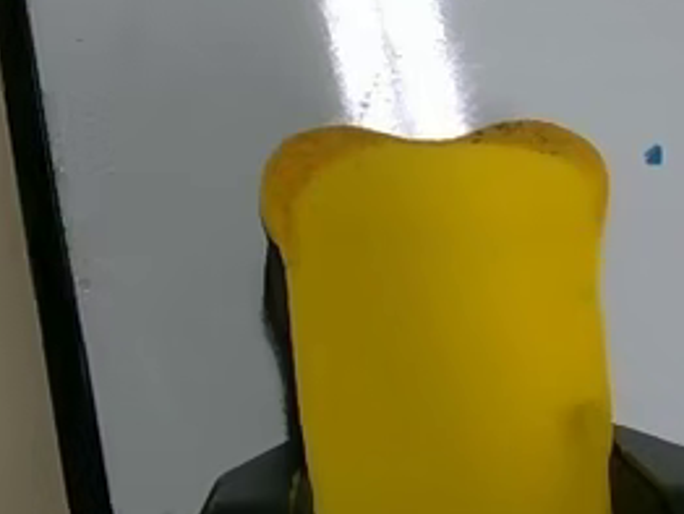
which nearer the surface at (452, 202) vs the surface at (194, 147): surface at (452, 202)
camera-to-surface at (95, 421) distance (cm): 11.5
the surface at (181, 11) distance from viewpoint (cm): 12.9
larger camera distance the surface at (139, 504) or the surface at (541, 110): surface at (541, 110)
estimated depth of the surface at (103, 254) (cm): 11.9
